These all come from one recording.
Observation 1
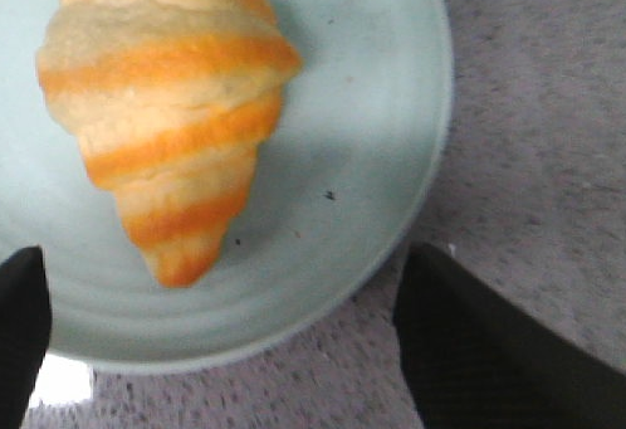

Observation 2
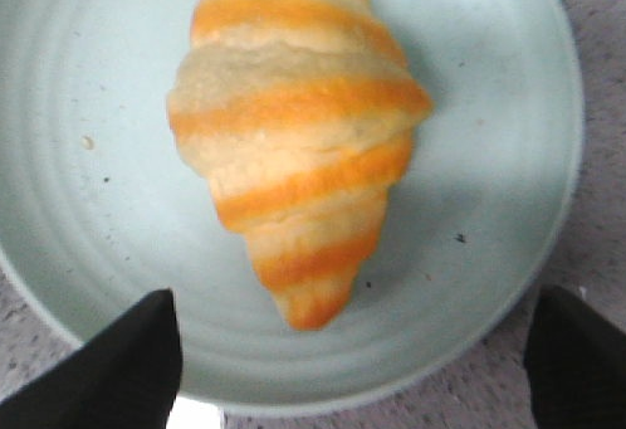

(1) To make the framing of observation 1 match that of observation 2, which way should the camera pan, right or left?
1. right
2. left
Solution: 2. left
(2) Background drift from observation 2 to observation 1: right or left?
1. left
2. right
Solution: 1. left
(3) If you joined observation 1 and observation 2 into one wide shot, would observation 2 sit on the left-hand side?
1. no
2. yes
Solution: 2. yes
